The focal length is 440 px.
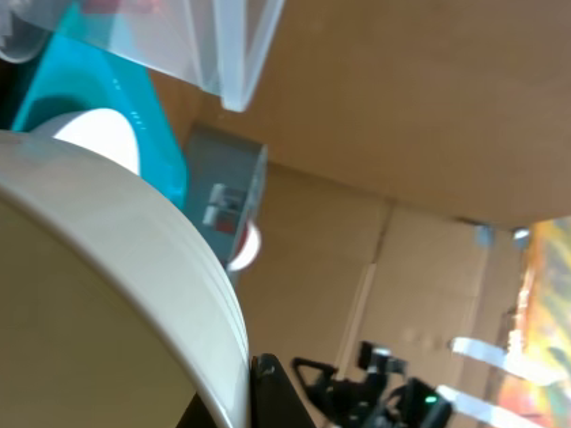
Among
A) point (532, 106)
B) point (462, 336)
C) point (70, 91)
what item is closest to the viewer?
point (70, 91)

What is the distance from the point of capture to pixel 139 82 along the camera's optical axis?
0.31 m

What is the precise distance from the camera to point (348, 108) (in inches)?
31.34

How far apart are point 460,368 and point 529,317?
24.6 cm

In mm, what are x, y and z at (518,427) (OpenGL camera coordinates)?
(645, -594, -1274)

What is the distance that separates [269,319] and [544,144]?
2.631 feet

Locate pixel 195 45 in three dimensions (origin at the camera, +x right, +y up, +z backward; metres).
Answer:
(-0.029, 0.054, -0.139)

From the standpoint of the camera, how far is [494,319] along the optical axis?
1295mm

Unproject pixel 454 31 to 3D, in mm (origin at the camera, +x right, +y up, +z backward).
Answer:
(197, 214, -535)

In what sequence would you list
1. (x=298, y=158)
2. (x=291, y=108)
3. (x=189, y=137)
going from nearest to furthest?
1. (x=189, y=137)
2. (x=291, y=108)
3. (x=298, y=158)

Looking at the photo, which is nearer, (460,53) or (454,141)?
(460,53)

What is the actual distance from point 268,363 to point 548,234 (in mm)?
1449

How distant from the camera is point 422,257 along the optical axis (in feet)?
4.27

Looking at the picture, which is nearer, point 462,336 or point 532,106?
point 532,106

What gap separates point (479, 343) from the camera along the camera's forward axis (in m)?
1.29

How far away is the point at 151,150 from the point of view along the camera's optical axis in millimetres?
411

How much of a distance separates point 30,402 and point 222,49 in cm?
11.8

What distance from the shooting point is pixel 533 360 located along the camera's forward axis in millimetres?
1292

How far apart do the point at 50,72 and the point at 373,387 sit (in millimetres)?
578

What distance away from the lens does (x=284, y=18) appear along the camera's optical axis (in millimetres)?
591

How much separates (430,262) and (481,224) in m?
0.17

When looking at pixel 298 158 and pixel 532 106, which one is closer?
pixel 532 106

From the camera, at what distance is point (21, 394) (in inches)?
4.75
